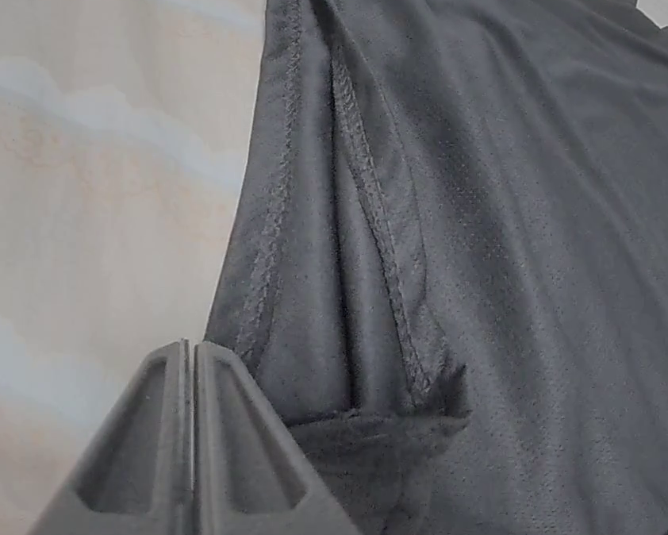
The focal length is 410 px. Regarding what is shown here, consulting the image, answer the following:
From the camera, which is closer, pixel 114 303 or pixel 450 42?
pixel 114 303

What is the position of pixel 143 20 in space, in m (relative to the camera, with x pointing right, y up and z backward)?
(-0.068, 0.092, -0.124)

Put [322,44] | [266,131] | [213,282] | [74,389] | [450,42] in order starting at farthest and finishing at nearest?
[450,42] → [322,44] → [266,131] → [213,282] → [74,389]

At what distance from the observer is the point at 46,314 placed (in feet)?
0.29

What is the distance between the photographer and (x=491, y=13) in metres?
0.21

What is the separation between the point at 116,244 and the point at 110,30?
0.277 feet

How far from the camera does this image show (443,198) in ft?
0.48

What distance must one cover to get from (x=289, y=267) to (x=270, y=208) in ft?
0.06

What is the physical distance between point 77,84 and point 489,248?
150mm

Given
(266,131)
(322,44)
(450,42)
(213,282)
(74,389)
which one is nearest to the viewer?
(74,389)

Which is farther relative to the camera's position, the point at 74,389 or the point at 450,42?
the point at 450,42

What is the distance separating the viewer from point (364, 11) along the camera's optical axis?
0.562 feet

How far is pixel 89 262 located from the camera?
95mm

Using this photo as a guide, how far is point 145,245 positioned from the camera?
104 millimetres

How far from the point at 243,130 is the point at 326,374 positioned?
7.9 cm

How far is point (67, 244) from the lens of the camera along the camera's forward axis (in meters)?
0.09

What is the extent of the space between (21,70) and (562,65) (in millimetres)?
295

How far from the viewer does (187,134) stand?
11.9cm

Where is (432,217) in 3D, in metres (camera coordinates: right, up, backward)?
(0.033, 0.016, -0.141)

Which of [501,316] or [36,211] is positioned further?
[501,316]

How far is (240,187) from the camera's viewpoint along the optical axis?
122 mm

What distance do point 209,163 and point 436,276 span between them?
7.9 centimetres

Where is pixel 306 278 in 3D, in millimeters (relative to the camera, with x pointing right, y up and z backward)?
(-8, -3, -120)
